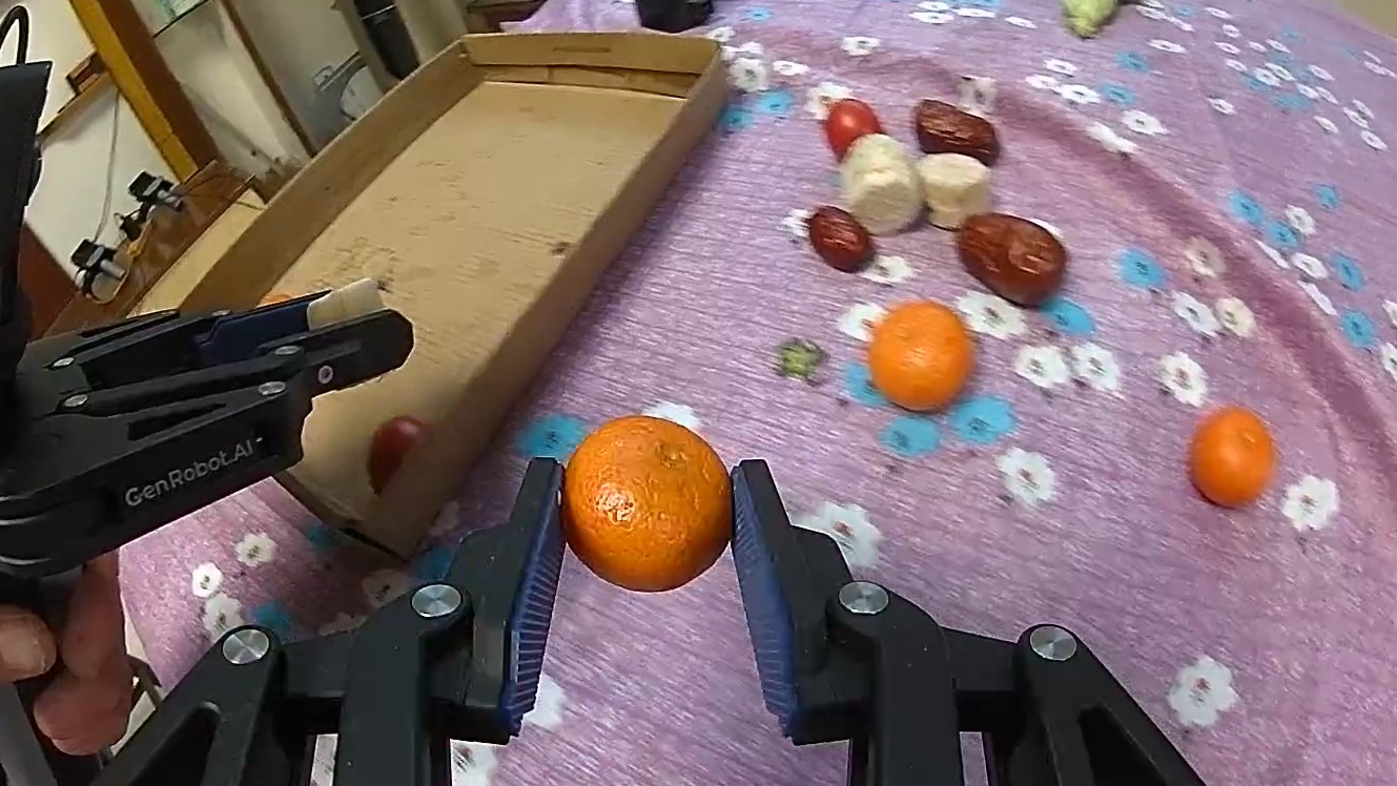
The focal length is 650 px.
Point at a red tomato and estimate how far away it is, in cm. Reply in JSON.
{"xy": [395, 433], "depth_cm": 21.5}
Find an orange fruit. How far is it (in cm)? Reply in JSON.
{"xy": [646, 490], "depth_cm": 10.7}
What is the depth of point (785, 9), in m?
0.436
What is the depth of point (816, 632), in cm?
7.2
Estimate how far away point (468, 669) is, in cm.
6.8
